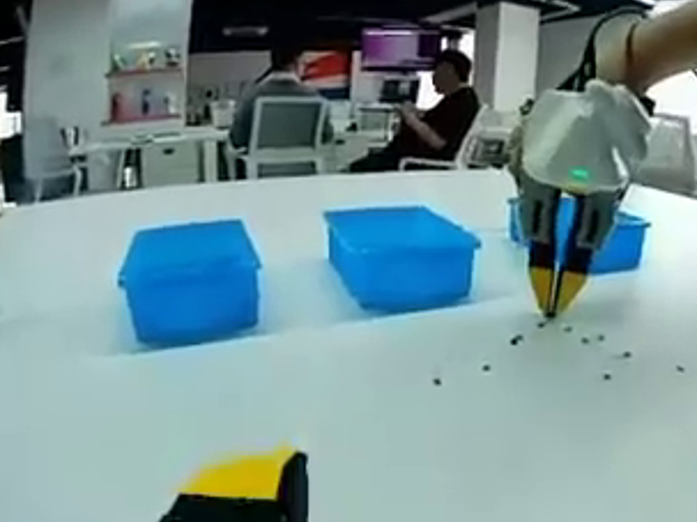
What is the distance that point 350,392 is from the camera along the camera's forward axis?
11.91 inches

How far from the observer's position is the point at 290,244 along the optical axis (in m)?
0.622

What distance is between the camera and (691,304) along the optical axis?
383 millimetres

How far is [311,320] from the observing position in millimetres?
406

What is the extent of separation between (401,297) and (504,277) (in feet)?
0.432

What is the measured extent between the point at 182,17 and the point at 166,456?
165.47 inches

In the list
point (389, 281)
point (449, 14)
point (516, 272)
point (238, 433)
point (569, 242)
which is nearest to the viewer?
point (238, 433)

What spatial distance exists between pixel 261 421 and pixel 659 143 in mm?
2430

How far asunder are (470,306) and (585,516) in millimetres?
249

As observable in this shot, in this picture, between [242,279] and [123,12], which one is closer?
[242,279]

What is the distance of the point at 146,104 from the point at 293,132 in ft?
5.673

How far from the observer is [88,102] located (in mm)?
4144

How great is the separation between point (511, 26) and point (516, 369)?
4.853 meters

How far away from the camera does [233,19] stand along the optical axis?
4614 millimetres

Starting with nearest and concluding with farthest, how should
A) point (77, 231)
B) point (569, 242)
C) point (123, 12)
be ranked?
point (569, 242)
point (77, 231)
point (123, 12)

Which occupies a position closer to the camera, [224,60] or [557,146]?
[557,146]

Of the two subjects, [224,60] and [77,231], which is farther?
[224,60]

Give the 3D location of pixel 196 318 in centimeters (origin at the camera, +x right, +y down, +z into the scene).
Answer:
(-12.4, 4.6, 37.7)

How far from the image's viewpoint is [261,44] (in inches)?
185.27

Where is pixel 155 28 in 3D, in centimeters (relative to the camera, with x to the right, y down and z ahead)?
(-176.6, -186.0, 355.1)

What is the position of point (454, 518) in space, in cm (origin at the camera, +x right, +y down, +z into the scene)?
(4.1, 11.7, 19.4)

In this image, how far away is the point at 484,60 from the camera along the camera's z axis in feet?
14.620

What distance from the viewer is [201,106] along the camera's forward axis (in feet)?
15.689
